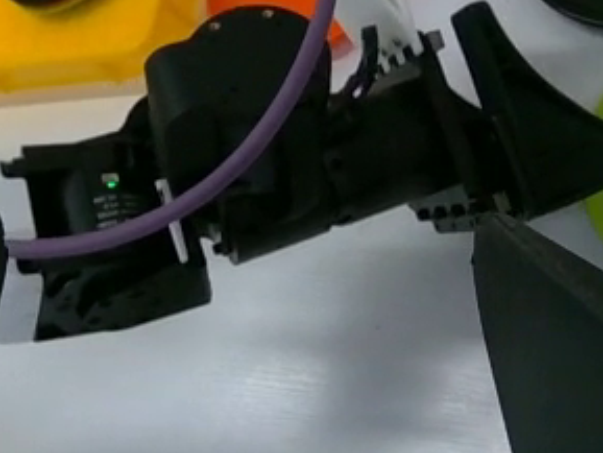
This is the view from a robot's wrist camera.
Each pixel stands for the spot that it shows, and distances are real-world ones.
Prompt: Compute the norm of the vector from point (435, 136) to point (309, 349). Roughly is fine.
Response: 18cm

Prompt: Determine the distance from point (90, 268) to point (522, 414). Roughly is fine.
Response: 23cm

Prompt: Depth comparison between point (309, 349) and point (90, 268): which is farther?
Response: point (309, 349)

